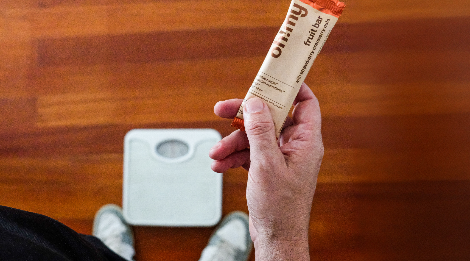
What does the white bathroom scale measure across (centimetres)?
29.7 centimetres.

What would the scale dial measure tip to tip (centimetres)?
8.9 centimetres.

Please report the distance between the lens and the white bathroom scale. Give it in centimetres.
91.4 centimetres.

